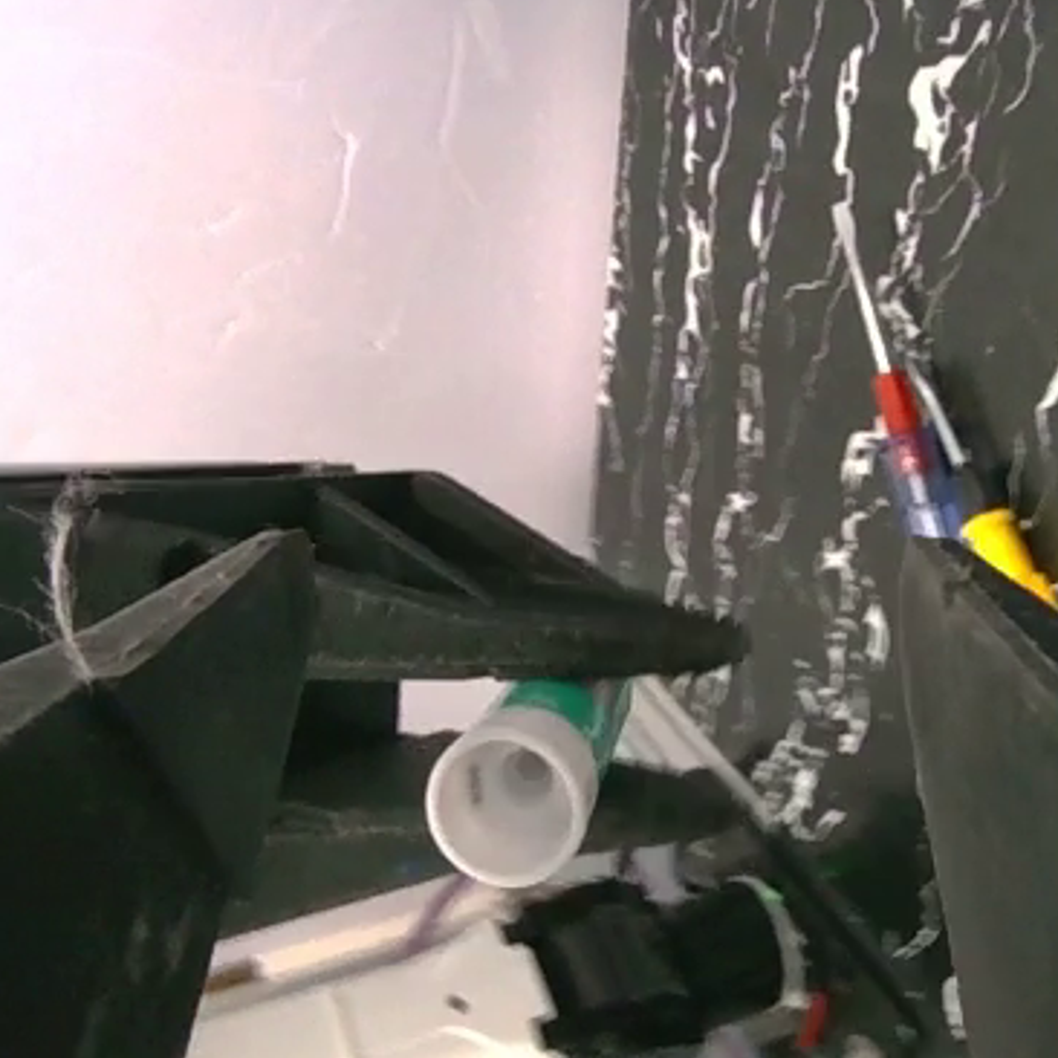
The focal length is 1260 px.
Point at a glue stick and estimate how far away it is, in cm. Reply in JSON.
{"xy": [513, 781], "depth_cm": 15.7}
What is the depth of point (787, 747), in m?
0.611
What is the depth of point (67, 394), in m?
0.662
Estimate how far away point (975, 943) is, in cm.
11.6
